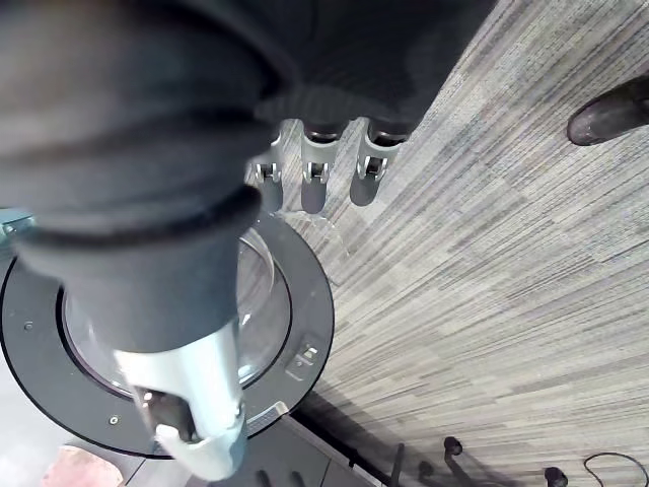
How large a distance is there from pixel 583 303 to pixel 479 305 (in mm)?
200

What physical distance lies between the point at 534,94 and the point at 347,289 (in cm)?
62.1

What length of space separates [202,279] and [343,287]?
880 mm

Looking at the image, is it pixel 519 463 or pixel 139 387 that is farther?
pixel 519 463

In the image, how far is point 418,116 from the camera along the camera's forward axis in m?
0.069

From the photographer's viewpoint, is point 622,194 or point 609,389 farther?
point 609,389

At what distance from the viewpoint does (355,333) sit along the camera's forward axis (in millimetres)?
1042

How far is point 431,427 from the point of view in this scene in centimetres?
124.1

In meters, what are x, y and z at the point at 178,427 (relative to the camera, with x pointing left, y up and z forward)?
(0.030, -0.038, 0.066)

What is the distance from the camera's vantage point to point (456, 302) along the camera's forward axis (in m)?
0.780

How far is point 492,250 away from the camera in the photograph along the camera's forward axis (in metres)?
0.650

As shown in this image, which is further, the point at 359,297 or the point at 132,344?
the point at 359,297

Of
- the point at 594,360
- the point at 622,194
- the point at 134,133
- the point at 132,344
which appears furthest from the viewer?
the point at 594,360

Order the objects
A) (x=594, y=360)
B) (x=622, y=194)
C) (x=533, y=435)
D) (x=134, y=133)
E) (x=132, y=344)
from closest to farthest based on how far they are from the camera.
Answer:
(x=134, y=133) < (x=132, y=344) < (x=622, y=194) < (x=594, y=360) < (x=533, y=435)

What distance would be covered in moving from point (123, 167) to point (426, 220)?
2.258 ft

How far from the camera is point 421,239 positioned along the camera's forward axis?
706 mm

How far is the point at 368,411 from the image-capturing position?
4.572ft

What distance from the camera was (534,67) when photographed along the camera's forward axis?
0.441 metres

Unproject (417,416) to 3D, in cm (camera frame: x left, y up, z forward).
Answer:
(-40.8, -65.0, 122.7)

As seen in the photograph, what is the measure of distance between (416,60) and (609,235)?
2.301 feet

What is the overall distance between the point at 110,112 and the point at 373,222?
28.26 inches

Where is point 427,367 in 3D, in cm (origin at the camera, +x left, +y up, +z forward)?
(-36.3, -36.8, 99.5)

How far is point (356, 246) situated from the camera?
2.623 ft
